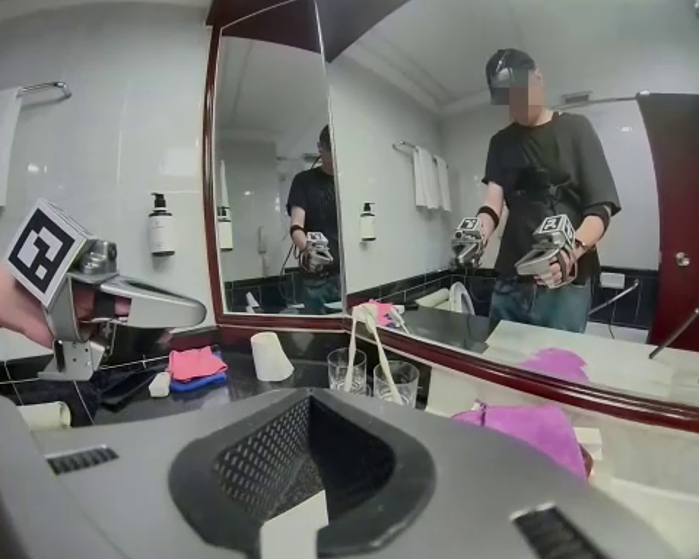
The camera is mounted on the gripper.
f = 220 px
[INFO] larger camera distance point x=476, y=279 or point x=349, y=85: Point x=476, y=279
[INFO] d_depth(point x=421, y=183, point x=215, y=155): 72.6 cm
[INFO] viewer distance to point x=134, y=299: 13.4 cm
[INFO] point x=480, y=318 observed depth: 83.5 cm
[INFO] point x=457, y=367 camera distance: 33.3 cm
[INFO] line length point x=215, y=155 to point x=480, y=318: 110.4 cm
